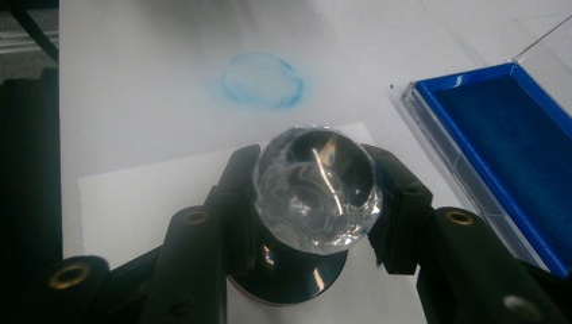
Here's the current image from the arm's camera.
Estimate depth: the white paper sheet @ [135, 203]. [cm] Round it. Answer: 13 cm.
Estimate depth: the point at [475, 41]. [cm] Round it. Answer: 23 cm.
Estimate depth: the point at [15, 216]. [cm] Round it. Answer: 12 cm.
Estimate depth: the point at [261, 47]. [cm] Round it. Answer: 19 cm.
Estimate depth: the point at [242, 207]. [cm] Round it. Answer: 8 cm.
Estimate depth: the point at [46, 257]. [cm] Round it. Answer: 12 cm.
